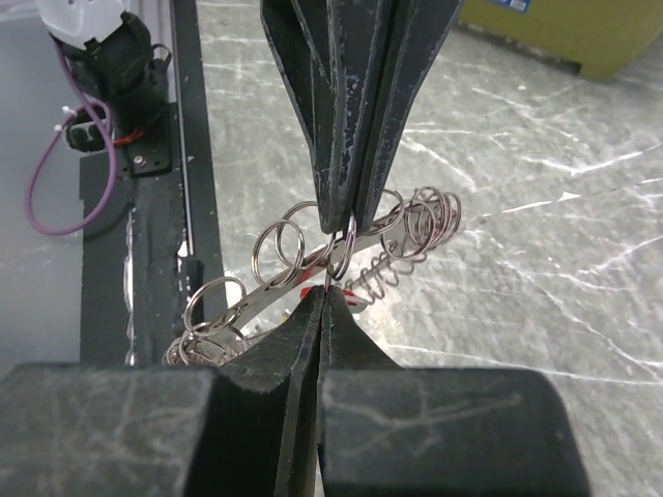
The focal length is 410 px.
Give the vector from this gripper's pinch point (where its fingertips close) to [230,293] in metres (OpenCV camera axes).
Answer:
(-0.114, 0.033, 0.297)

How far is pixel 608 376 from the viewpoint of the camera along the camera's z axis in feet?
1.311

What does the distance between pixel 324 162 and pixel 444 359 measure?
13.54 inches

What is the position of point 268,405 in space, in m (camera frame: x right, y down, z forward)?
(-0.008, 0.018, 0.046)

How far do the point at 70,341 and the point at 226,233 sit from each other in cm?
19.6

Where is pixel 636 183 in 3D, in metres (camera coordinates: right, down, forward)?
(0.364, -0.077, 0.492)

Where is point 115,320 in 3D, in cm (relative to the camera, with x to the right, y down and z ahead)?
(-23.8, 7.9, 43.0)

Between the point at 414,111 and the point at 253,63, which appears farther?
the point at 253,63

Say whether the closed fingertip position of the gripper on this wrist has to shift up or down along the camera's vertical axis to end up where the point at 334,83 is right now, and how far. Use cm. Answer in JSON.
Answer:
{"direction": "up", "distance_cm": 6.0}

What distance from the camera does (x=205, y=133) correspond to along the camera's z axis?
21.37 inches

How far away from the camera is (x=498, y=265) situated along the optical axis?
0.451 meters

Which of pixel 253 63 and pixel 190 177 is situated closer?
pixel 190 177

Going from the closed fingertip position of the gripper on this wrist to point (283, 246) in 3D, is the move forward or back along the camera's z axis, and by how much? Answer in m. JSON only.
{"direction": "forward", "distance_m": 0.317}

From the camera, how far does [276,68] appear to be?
585mm

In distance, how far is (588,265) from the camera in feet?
1.474

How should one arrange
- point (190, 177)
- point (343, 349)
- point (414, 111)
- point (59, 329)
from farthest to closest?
point (414, 111)
point (190, 177)
point (59, 329)
point (343, 349)

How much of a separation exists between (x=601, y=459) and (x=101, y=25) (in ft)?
2.077

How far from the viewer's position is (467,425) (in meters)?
0.031

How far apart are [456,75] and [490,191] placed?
0.637ft

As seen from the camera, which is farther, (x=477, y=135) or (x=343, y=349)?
(x=477, y=135)

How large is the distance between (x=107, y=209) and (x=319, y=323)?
47.2 cm

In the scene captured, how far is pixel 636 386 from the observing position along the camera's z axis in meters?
0.395

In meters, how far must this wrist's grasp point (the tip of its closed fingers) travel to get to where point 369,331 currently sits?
0.285

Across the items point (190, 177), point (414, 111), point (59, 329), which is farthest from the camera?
point (414, 111)

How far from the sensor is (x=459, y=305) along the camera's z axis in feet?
1.420

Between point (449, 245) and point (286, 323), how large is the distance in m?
0.382

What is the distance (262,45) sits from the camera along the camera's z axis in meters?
0.608
